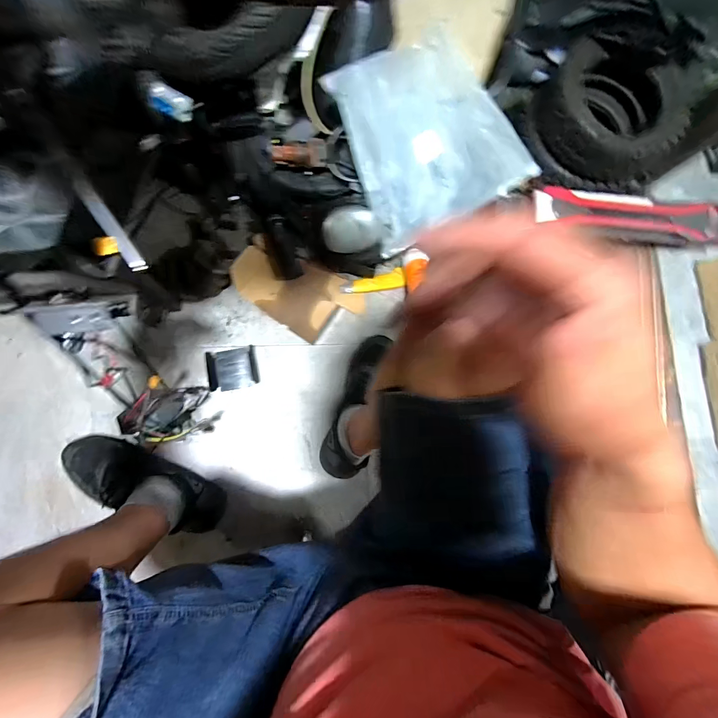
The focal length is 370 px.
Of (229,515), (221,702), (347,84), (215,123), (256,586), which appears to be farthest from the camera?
(215,123)

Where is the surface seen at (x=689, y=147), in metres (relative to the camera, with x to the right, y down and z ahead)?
(0.671, -0.429, 0.746)

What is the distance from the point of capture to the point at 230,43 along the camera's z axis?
627 millimetres

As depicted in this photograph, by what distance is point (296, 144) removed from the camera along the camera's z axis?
2.254ft

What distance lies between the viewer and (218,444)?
28.19 inches

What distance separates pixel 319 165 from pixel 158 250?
36.8 centimetres

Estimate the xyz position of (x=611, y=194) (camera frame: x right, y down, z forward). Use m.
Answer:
(0.492, -0.320, 0.715)

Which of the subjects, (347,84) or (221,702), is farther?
(347,84)

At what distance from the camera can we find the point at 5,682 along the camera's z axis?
0.244m

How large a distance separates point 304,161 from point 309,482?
0.624 meters

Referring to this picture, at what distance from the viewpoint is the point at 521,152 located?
65.6cm

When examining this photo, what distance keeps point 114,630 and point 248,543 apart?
43.9 centimetres

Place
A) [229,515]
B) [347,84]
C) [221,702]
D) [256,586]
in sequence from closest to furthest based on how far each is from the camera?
[221,702] → [256,586] → [347,84] → [229,515]

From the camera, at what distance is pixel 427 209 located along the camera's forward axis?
0.729m

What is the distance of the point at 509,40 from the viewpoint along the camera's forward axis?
2.146 ft

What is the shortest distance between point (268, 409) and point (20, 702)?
0.516m

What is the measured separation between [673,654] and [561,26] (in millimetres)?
899

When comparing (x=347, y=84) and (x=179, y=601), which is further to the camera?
(x=347, y=84)

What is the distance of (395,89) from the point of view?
63.6cm

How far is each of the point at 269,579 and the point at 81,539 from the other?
0.678 ft

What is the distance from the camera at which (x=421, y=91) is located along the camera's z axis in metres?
0.648

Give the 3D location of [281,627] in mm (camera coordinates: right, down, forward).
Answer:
(-78, 273, 373)
